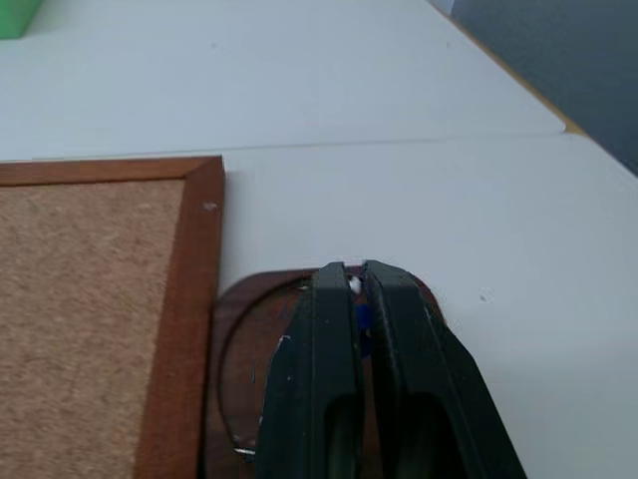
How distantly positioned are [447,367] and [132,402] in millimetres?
111

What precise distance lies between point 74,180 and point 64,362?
0.11m

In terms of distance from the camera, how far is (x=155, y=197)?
20.1 centimetres

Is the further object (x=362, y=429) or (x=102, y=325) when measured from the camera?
(x=102, y=325)

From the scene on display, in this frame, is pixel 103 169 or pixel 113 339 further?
pixel 103 169

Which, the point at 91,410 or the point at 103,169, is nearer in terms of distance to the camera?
the point at 91,410

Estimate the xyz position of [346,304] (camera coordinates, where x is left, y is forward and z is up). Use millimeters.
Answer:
(-6, 72, -12)

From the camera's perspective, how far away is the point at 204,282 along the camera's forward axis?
0.16 metres

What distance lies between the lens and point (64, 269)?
165 mm

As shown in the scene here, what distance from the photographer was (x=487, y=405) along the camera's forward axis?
0.192 feet

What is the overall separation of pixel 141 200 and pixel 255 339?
0.10m

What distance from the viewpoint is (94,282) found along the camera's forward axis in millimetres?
162

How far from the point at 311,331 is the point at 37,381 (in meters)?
0.12

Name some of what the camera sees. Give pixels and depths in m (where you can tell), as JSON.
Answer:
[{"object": "dark reddish tray", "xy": [240, 328], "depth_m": 0.154}, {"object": "tiny white-and-blue pushpin", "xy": [358, 310]}]

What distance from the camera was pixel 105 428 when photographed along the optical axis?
0.403 ft

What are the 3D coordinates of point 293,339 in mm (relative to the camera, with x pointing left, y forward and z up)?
(4, 67, -17)

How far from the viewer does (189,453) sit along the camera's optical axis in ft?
0.39

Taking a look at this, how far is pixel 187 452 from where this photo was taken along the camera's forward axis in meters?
0.12
